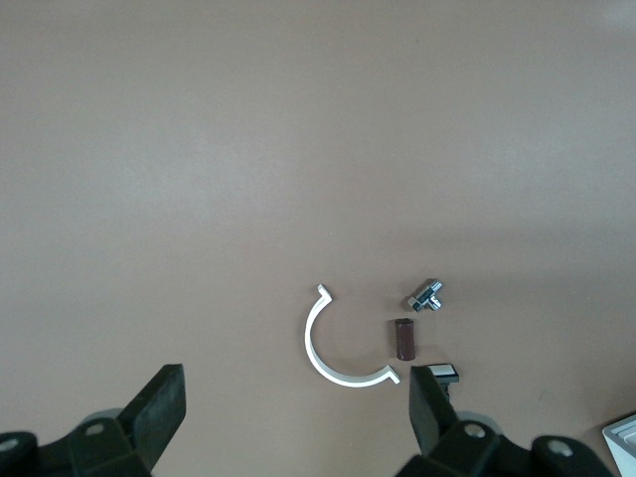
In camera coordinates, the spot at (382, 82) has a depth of 58.8 cm.
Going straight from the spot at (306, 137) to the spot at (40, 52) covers 43.3 cm.
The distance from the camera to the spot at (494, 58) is 58.1 cm.
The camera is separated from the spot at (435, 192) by 60.4 cm.
